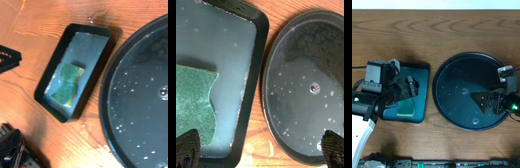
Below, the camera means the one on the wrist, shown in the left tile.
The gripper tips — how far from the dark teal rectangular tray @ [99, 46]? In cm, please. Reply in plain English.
Roughly 36.2 centimeters.

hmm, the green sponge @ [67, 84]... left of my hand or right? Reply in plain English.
Left!

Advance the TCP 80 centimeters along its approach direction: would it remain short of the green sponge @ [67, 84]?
no

